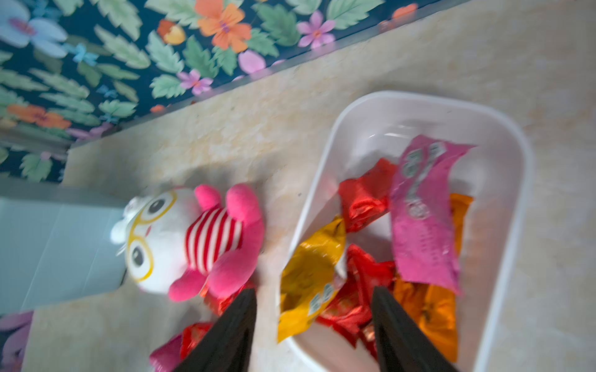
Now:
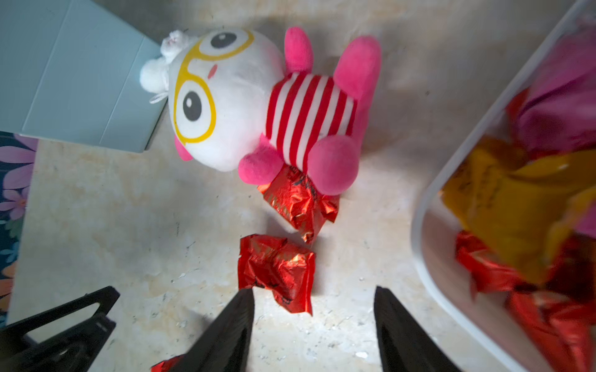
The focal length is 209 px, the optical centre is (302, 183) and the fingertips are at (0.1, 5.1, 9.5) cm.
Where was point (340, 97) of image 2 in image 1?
[232, 222]
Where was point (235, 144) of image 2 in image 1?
[169, 274]
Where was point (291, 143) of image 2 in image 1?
[203, 263]
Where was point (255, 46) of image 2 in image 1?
[176, 204]
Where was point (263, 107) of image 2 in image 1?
[182, 245]
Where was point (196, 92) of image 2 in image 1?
[139, 247]
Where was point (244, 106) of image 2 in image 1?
[169, 249]
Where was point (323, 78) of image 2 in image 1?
[222, 211]
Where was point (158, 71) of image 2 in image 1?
[122, 229]
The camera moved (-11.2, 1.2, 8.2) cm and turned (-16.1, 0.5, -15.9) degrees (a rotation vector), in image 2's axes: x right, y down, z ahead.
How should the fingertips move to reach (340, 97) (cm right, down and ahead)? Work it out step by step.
Match in image 1: (232, 222)
Lens distortion: small
With the camera's turn undone = (232, 222) rotated by (16.1, -0.5, 15.9) degrees = (230, 143)
Shift in x = 230 - 340 = -110 px
Pixels from centre = 230 - 302 = -72 px
Depth = (focal length × move right - pixels from centre × move ahead) / shift = (209 × (-11.2) - (-72) × 8.2) / (-110) = (-2340.8 - (-590.4)) / (-110) = -1750.4 / (-110) = 15.9 cm
Right of the camera ≈ 3.0 cm
Down from the camera ≈ -6.1 cm
From the fingertips = (right, down, depth) - fingertips = (3.0, -6.1, 15.9) - (0.1, 5.1, 9.5) = (2.9, -11.2, 6.4) cm
Would the fingertips close on that exact spot? no
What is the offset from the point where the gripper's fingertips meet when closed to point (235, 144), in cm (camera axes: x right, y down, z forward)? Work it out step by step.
Match in image 1: (169, 274)
Lens distortion: small
With the camera's turn undone = (169, 274) rotated by (16.1, -0.5, 15.9) degrees = (163, 174)
Shift in x = 163 - 235 = -72 px
Pixels from centre = 163 - 302 = -139 px
Depth = (focal length × move right - pixels from centre × move ahead) / shift = (209 × (-11.2) - (-139) × 8.2) / (-72) = (-2340.8 - (-1139.8)) / (-72) = -1201 / (-72) = 16.7 cm
Right of the camera ≈ -5.3 cm
Down from the camera ≈ -2.9 cm
From the fingertips = (right, down, depth) - fingertips = (-5.3, -2.9, 16.7) - (0.1, 5.1, 9.5) = (-5.4, -8.0, 7.2) cm
Would the fingertips close on that exact spot? no
